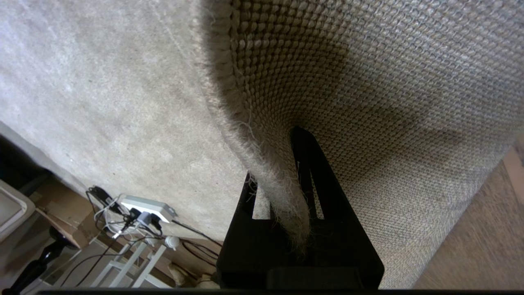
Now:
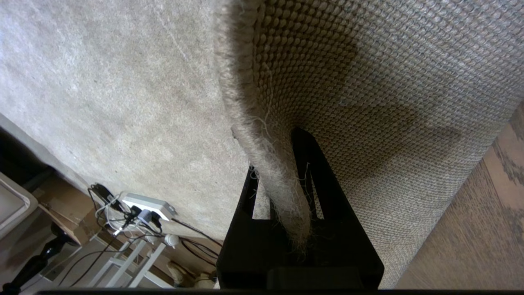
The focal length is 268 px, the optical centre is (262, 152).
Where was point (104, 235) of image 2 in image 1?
[104, 238]
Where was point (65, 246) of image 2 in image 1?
[64, 250]
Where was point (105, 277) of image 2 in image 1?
[105, 281]
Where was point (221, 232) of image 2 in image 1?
[222, 232]
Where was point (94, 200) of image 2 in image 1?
[92, 203]
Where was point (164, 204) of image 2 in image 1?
[164, 206]
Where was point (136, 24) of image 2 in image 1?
[131, 19]
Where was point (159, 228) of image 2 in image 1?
[159, 230]
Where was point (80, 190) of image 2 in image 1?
[77, 193]
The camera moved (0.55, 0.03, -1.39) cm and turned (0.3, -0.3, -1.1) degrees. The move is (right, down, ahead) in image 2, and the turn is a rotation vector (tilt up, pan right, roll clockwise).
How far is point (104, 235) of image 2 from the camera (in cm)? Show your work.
In image 1: (104, 238)
Lens distortion: small
With the camera's turn undone = (104, 238) rotated by (-0.3, 0.3, 1.1) degrees = (104, 236)
Disparity in y = 236 - 235 = 1 px, too small to triangulate
Depth ≈ 172.8 cm
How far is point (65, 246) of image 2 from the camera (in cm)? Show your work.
In image 1: (64, 250)
Lens distortion: small
With the camera's turn undone = (64, 250) rotated by (-0.3, 0.3, 1.1) degrees = (64, 247)
Disparity in x = 64 - 65 = -1 px, too small to triangulate
Depth ≈ 145.9 cm
